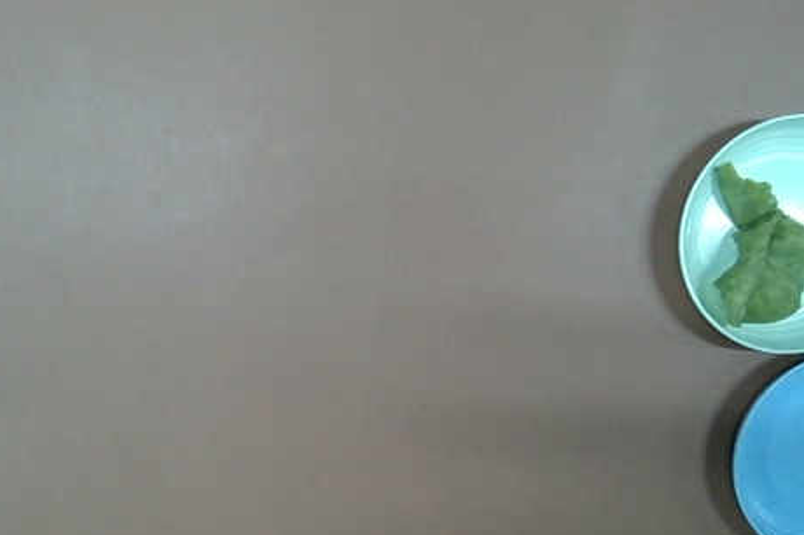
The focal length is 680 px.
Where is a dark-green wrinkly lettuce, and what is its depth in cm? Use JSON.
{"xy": [762, 285], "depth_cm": 56.7}
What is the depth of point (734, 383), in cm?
60.2
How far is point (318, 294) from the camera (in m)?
0.583
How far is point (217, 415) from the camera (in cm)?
59.6
